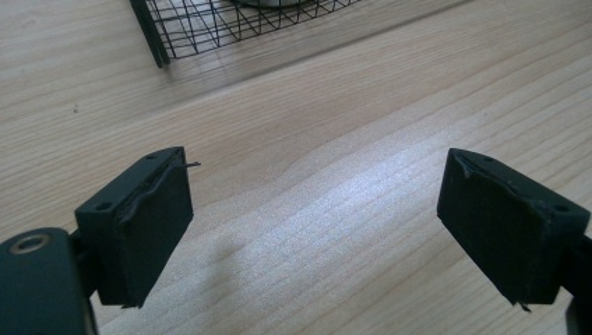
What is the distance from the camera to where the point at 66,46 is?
188 mm

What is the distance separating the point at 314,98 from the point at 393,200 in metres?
0.070

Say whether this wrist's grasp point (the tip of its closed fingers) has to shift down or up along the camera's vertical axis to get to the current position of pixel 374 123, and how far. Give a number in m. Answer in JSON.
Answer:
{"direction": "up", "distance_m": 0.026}

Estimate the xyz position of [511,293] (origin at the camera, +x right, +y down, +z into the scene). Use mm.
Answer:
(51, 30, 71)

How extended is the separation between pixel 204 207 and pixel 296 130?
60mm

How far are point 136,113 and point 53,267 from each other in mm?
125

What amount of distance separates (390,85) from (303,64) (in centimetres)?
5.3

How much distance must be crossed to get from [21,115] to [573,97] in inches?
12.14

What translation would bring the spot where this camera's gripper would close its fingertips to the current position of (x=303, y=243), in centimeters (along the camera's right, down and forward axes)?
(-0.7, 3.1, 1.8)

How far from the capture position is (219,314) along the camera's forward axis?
11.6 cm

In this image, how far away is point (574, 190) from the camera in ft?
0.477

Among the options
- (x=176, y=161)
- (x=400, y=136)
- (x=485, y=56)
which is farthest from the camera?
(x=485, y=56)

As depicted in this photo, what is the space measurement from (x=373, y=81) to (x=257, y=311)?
13.6 centimetres

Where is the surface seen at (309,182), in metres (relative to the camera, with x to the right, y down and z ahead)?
(0.006, 0.007, 0.144)

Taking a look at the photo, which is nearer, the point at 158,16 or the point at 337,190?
the point at 337,190

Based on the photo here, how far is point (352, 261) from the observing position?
127mm

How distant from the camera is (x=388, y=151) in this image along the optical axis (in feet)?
0.505

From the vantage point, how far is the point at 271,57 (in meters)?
0.185

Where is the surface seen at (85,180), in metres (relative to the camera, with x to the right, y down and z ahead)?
(-0.099, 0.006, 0.142)

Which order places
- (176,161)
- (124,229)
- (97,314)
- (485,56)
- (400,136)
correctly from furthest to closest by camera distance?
1. (485,56)
2. (400,136)
3. (97,314)
4. (176,161)
5. (124,229)

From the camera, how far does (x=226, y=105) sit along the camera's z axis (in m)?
0.166

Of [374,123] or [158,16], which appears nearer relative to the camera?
[374,123]

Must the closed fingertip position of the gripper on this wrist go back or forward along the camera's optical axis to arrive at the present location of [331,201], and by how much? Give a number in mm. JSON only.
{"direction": "forward", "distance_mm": 28}

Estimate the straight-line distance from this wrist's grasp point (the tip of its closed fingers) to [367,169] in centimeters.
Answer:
4.5

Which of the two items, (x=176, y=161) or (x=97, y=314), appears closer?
(x=176, y=161)

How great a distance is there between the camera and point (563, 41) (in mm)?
199

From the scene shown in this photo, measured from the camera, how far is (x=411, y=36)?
0.647 feet
